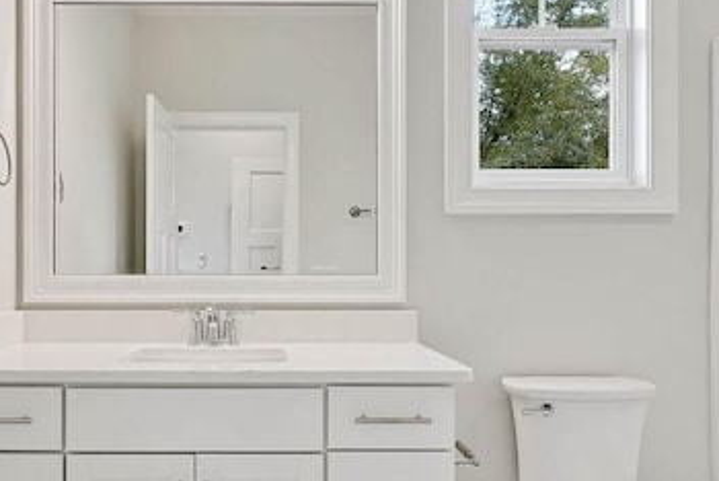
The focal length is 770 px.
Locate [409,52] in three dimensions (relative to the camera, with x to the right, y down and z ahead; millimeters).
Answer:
(143, -560, 2391)

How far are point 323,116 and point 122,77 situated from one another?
0.61m

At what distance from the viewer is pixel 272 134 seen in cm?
232

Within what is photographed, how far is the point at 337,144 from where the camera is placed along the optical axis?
2.34 meters

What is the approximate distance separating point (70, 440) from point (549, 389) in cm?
128

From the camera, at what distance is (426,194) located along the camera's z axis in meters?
2.38

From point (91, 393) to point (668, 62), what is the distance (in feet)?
6.26

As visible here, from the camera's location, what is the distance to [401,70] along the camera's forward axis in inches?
92.5

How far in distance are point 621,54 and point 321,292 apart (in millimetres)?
1195

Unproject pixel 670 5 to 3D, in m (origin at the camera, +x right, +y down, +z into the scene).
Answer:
(0.91, -0.69, 2.47)

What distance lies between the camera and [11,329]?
2.07 m

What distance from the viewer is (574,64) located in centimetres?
257

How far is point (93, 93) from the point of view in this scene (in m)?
2.27

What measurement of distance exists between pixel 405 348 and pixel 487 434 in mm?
399

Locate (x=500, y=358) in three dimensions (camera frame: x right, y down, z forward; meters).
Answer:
(0.41, 0.36, 2.38)

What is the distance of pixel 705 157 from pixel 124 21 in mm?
1786

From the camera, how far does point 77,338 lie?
86.8 inches

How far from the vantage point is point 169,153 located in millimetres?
2269
